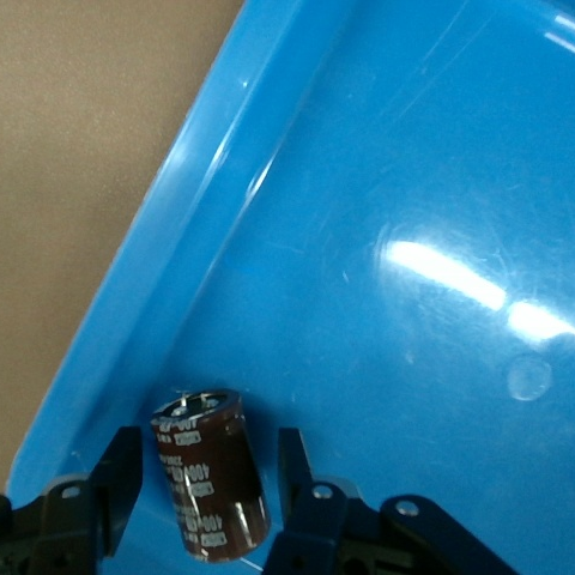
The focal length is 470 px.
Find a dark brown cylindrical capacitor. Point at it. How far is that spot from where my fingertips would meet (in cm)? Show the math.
Where the fingertips would meet: at (208, 468), depth ≈ 16.4 cm
Dark brown cylindrical capacitor: at (210, 473), depth ≈ 13.5 cm
Ahead = object depth − fingertip depth = 13.5 − 16.4 = -2.9 cm
Right of the fingertips ≈ 0.2 cm
Down from the fingertips ≈ -0.9 cm
Distance = √(ahead² + right² + down²) = √((-2.9)² + 0.2² + (-0.9)²) = 3.0 cm
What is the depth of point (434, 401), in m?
0.159
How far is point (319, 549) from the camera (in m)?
0.088
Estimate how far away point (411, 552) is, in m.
0.097
